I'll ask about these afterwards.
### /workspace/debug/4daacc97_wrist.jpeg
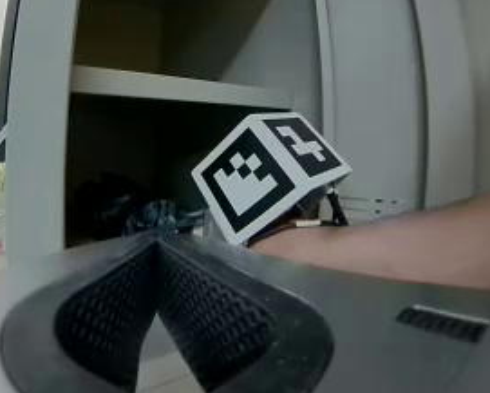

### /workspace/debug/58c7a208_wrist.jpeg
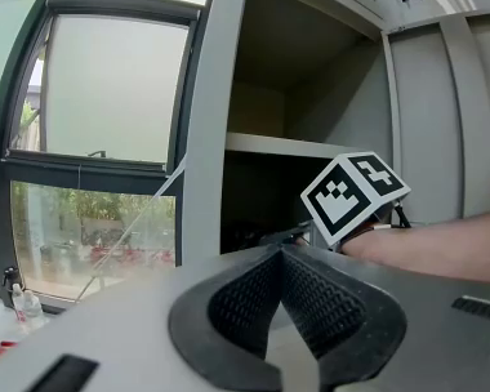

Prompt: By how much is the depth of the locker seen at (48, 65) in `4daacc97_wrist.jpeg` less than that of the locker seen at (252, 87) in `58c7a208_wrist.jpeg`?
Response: 18.4 inches

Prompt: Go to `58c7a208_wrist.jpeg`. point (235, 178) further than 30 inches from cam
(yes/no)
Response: no

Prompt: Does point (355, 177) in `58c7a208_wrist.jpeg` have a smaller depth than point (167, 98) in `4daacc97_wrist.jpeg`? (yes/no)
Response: yes

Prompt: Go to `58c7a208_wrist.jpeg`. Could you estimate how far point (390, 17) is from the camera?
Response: 8.2 inches

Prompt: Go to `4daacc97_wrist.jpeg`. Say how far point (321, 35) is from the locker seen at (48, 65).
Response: 10.6 inches

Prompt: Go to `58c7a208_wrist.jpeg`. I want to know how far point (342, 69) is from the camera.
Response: 13.2 inches

